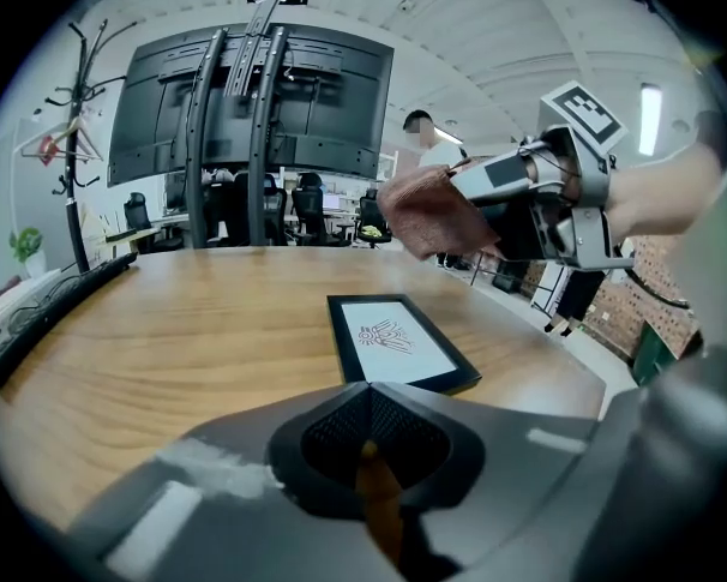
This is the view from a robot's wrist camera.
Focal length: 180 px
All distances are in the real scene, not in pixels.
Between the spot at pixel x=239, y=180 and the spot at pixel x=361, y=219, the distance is 1.851 m.
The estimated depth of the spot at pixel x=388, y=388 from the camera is 0.096 m.
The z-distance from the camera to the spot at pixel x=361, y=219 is 2.690 m.
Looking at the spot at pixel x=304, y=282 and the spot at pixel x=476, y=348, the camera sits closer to the spot at pixel x=476, y=348.
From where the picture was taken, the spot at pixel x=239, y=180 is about 1.120 m away.
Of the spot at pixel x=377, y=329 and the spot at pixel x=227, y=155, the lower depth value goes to the spot at pixel x=377, y=329.
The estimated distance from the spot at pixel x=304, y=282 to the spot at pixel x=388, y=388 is 0.221 m.
